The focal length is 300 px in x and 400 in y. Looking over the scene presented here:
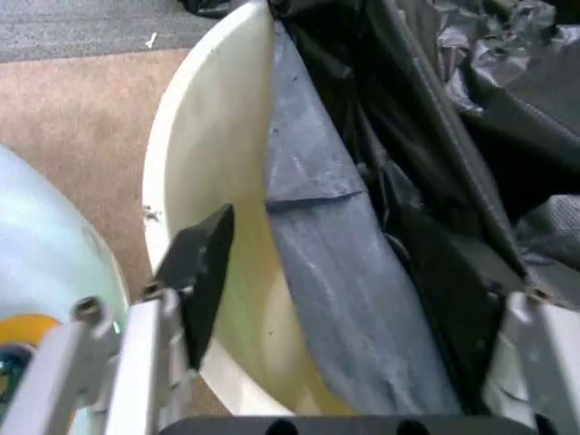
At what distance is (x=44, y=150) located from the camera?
52.9 centimetres

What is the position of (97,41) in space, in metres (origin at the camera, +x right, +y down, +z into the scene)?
(-0.431, -0.300, 0.665)

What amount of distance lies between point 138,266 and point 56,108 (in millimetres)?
316

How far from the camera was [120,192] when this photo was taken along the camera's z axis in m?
0.53

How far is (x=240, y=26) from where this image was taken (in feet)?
0.66

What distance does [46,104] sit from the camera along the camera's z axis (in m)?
0.57

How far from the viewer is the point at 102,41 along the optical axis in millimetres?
669

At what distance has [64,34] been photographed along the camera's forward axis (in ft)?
2.15

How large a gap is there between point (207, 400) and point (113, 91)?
20.21 inches

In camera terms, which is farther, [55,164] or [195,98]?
[55,164]

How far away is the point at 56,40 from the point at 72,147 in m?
0.24

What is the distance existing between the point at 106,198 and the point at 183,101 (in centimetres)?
44.5

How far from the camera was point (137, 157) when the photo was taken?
1.847 ft

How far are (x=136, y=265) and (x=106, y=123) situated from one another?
248 mm

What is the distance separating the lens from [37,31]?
25.27 inches

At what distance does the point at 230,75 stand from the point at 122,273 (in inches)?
14.64

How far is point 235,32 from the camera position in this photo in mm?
199

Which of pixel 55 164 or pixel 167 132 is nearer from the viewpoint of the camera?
pixel 167 132

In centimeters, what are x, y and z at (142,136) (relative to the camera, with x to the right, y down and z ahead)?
(-28.6, -12.1, 58.4)

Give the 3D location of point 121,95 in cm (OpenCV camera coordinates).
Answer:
(-34.6, -19.2, 61.5)
